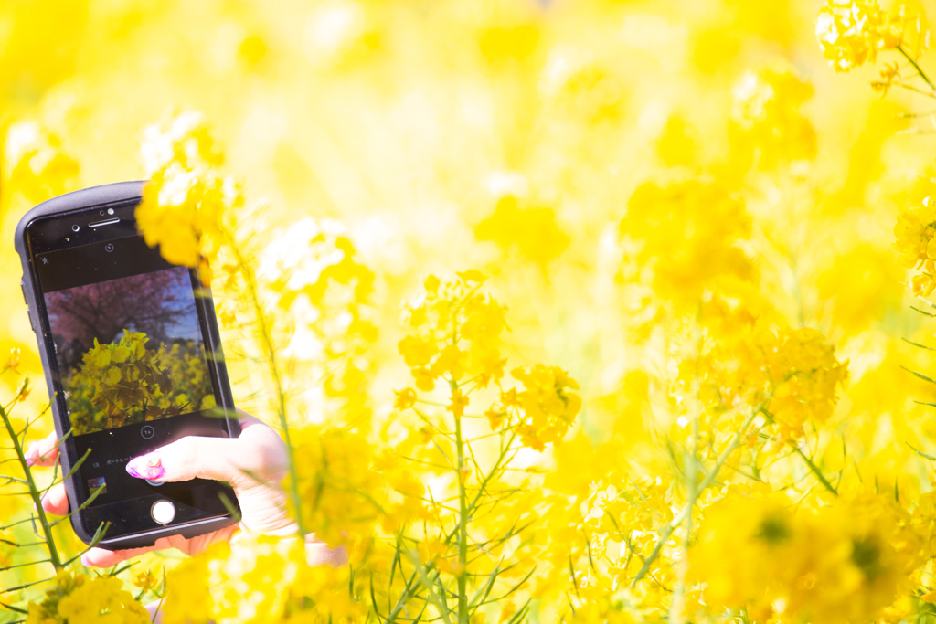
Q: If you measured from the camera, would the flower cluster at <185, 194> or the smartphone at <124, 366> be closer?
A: The flower cluster.
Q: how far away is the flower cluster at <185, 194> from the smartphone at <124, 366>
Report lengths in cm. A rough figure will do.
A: About 10 centimeters.
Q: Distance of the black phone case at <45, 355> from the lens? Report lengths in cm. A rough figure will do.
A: About 31 centimeters.
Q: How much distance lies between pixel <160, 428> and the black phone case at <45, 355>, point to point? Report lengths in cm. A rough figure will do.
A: About 5 centimeters.
